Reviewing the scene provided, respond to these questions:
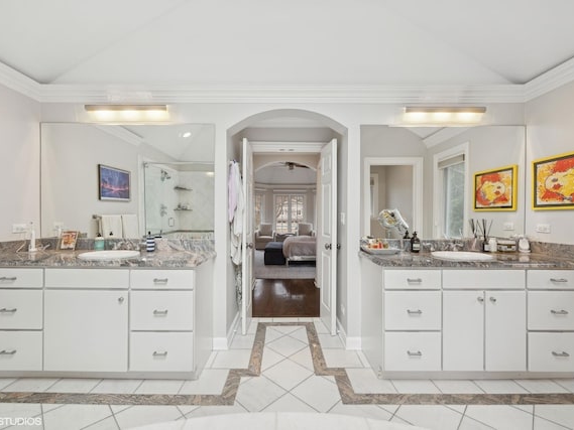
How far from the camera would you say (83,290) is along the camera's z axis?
2106mm

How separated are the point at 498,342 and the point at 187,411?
220cm

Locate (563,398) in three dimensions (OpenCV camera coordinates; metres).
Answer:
(1.85, 1.23, 2.04)

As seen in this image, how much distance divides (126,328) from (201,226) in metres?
1.02

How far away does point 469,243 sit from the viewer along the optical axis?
280cm

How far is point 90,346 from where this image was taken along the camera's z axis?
2.10 meters

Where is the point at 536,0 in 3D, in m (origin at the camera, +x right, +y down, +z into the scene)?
(1.64, -1.41, 2.00)

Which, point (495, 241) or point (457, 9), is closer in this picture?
point (457, 9)

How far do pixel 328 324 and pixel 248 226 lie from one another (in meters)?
1.38

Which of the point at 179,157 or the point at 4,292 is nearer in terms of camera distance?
the point at 4,292

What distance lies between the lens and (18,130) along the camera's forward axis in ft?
8.01

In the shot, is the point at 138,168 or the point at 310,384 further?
the point at 138,168

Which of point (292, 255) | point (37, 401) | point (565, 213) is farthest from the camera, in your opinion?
point (292, 255)

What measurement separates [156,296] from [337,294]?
184 cm

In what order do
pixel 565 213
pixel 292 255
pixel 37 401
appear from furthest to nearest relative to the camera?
pixel 292 255, pixel 565 213, pixel 37 401

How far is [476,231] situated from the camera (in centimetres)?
280

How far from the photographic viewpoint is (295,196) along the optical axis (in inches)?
456

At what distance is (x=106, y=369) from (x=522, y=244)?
11.4 ft

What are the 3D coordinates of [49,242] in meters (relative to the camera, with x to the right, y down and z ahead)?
(-2.15, 0.25, 2.67)

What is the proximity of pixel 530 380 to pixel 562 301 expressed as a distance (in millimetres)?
631

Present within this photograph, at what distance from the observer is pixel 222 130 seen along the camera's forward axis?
2.71 m

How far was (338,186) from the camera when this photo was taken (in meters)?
3.13

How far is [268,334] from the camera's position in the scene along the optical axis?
3.05m
